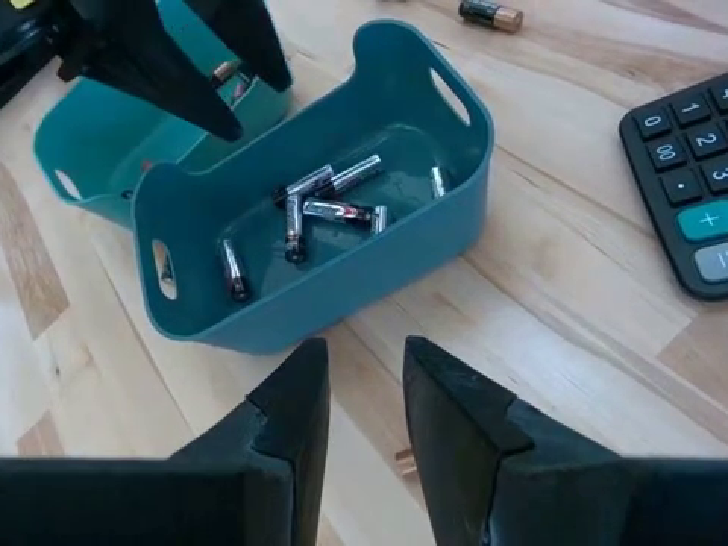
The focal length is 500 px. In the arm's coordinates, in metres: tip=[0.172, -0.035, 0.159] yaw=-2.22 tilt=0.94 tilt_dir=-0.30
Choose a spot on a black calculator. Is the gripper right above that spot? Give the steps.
Black calculator: pixel (709, 138)
Going straight down, the gripper lands at: (482, 464)
Error right in the image ≈ 0.135 m
Error up in the image ≈ 0.141 m
Image right, in the arm's axes = (cos(yaw), sin(yaw)) = (cos(-2.22), sin(-2.22)) = (-0.605, -0.797)
Image up, in the arm's axes = (-sin(yaw), cos(yaw)) = (0.797, -0.605)
Move = error right · image right + error up · image up = 0.135 · (-0.605, -0.797) + 0.141 · (0.797, -0.605) = (0.031, -0.193) m
Target = tip + move = (0.172, -0.035) + (0.031, -0.193) = (0.203, -0.228) m
Distance to move = √(0.031² + (-0.193)²) = 0.195 m
Lined up (within 0.02 m)? 0.195 ≥ 0.02, so no
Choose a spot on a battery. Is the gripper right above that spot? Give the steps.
Battery: pixel (294, 202)
Going straight down, the gripper lands at: (482, 464)
Error right in the image ≈ -0.096 m
Error up in the image ≈ 0.176 m
Image right, in the arm's axes = (cos(yaw), sin(yaw)) = (cos(-2.22), sin(-2.22)) = (-0.605, -0.797)
Image up, in the arm's axes = (-sin(yaw), cos(yaw)) = (0.797, -0.605)
Move = error right · image right + error up · image up = -0.096 · (-0.605, -0.797) + 0.176 · (0.797, -0.605) = (0.198, -0.030) m
Target = tip + move = (0.172, -0.035) + (0.198, -0.030) = (0.370, -0.065) m
Distance to move = √(0.198² + (-0.030)²) = 0.200 m
Lined up (within 0.02 m)? 0.200 ≥ 0.02, so no
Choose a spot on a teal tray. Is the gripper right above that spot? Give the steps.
Teal tray: pixel (385, 114)
Going straight down, the gripper lands at: (482, 464)
Error right in the image ≈ -0.025 m
Error up in the image ≈ 0.226 m
Image right, in the arm's axes = (cos(yaw), sin(yaw)) = (cos(-2.22), sin(-2.22)) = (-0.605, -0.797)
Image up, in the arm's axes = (-sin(yaw), cos(yaw)) = (0.797, -0.605)
Move = error right · image right + error up · image up = -0.025 · (-0.605, -0.797) + 0.226 · (0.797, -0.605) = (0.195, -0.117) m
Target = tip + move = (0.172, -0.035) + (0.195, -0.117) = (0.367, -0.152) m
Distance to move = √(0.195² + (-0.117)²) = 0.227 m
Lined up (within 0.02 m)? 0.227 ≥ 0.02, so no
